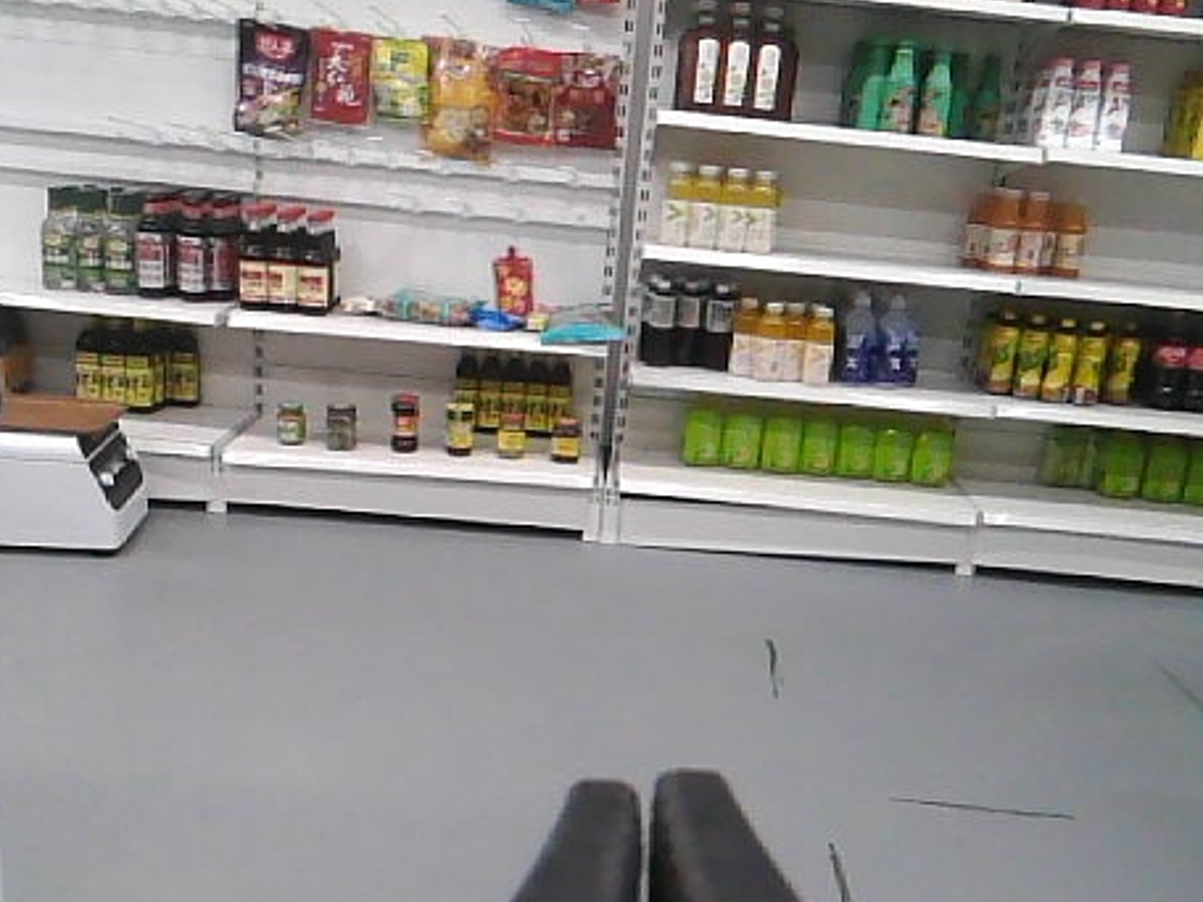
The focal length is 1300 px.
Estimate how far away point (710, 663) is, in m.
2.50
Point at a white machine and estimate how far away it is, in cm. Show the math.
Location: (59, 481)
Edges: (59, 402), (59, 547)
Size in pixels = 547 - 402 = 145 px
Real size ≈ 32.0 cm
Depth = focal length · real size / size in pixels = 1300 · 32.0 / 145 = 286.9 cm
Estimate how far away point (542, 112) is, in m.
3.15
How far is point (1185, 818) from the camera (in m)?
2.11
